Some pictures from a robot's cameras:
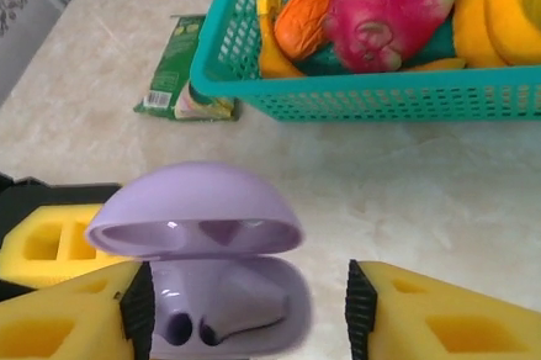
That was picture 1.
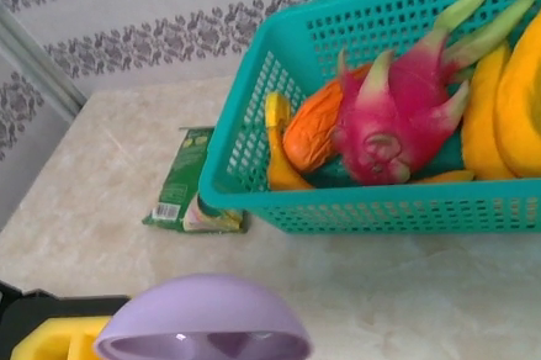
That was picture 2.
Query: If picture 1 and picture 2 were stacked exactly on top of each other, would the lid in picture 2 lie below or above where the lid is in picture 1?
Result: Below.
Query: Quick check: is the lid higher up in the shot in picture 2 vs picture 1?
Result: No.
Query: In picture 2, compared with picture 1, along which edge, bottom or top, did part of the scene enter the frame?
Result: Top.
